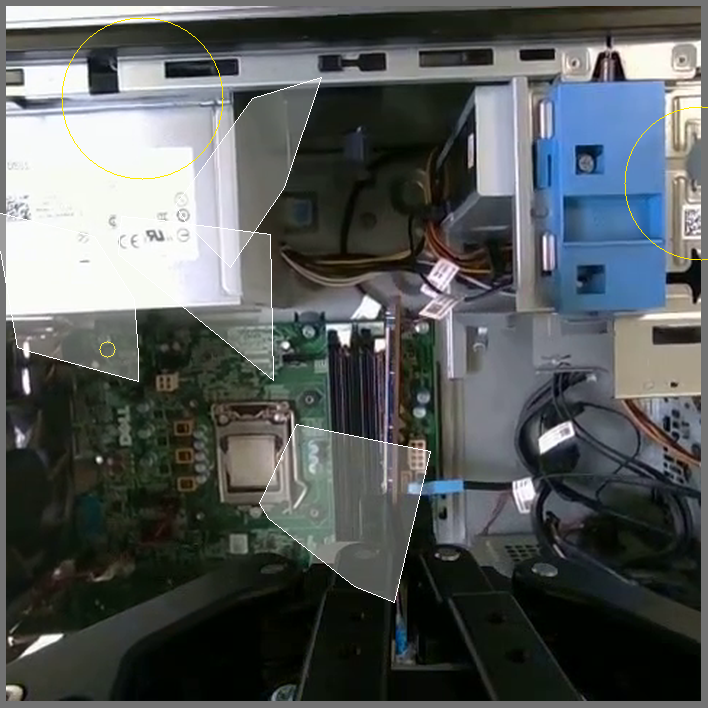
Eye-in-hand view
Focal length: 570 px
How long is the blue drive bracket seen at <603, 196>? around 0.082 m
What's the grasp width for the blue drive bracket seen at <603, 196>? around 0.046 m
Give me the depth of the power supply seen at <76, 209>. around 0.220 m
